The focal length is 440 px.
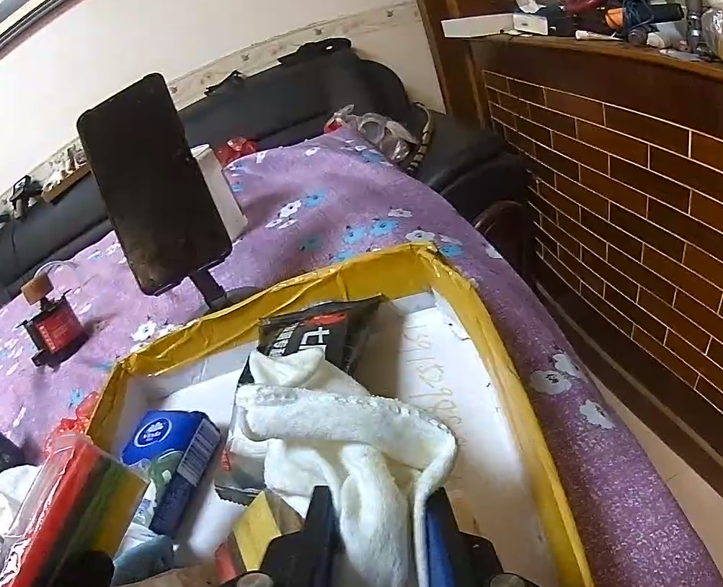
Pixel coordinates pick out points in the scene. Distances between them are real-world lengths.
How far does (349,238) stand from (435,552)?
293 millimetres

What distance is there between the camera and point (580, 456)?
156 mm

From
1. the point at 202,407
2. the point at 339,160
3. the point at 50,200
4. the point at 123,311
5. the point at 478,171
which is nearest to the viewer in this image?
the point at 202,407

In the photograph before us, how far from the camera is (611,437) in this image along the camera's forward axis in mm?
160

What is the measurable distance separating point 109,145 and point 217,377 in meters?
0.194

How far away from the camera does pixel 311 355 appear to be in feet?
0.483

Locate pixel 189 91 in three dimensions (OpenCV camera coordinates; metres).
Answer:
(-0.660, -0.825, 1.525)

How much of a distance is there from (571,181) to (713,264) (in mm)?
401

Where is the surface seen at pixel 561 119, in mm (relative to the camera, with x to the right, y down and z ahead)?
(425, -402, 853)

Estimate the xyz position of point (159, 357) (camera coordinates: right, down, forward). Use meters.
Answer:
(-0.135, 0.038, 0.272)

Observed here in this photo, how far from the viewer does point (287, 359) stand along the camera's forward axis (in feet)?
0.489

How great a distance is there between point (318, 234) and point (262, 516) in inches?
10.68

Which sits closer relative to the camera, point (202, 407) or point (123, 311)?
point (202, 407)

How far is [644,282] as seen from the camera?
77.9cm

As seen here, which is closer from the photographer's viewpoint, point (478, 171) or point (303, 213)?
point (303, 213)

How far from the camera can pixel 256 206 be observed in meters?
0.512

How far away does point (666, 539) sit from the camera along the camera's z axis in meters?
0.116

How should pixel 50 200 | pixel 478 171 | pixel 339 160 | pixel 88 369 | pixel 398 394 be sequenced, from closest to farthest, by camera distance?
pixel 398 394, pixel 88 369, pixel 339 160, pixel 478 171, pixel 50 200

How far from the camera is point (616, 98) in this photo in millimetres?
657

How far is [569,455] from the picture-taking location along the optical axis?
0.520 ft

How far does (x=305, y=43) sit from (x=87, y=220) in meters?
1.046

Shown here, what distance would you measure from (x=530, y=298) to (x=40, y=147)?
1.950 m

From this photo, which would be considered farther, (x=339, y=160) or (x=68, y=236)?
(x=68, y=236)
